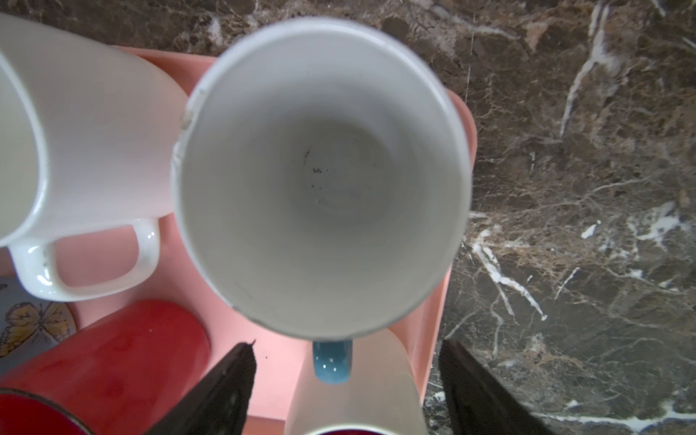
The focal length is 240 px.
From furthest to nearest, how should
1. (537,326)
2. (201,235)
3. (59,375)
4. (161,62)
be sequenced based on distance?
(537,326) > (161,62) > (59,375) > (201,235)

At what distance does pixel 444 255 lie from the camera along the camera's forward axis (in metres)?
0.068

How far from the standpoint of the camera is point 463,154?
0.200ft

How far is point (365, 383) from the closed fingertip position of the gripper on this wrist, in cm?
5.1

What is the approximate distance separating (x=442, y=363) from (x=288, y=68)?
4.27 inches

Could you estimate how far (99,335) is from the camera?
0.494ft

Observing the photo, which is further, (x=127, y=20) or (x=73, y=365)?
(x=127, y=20)

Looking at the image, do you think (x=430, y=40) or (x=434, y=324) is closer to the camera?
(x=430, y=40)

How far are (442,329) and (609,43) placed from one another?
205 millimetres

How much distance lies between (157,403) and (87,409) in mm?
35

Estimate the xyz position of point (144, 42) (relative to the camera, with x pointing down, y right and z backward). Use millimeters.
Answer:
(-106, -133, -159)

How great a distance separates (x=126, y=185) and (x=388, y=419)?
0.160 meters

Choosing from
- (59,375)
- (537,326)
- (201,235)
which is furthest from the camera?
(537,326)

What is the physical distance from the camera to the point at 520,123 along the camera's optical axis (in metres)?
0.158

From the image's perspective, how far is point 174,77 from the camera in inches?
6.10

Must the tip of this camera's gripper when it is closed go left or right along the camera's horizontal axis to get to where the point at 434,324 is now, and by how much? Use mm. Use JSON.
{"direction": "right", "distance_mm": 64}

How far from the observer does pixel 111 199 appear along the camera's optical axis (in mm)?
110

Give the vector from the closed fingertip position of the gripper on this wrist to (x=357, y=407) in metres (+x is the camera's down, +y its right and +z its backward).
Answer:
(0.036, 0.006, -0.023)

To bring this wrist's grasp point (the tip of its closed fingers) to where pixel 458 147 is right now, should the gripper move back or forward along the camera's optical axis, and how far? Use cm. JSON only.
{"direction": "back", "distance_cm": 3.4}

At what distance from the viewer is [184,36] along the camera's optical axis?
6.17 inches

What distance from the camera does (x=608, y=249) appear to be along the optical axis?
173 mm

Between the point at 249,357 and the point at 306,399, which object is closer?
the point at 249,357

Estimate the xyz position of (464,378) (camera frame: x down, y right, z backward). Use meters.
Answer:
(0.047, 0.036, -0.075)

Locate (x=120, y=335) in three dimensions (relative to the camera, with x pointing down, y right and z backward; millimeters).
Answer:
(71, -144, -153)

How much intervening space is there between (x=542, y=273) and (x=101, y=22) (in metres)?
0.341

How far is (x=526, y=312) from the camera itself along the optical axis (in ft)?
0.609

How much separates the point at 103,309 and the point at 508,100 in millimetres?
336
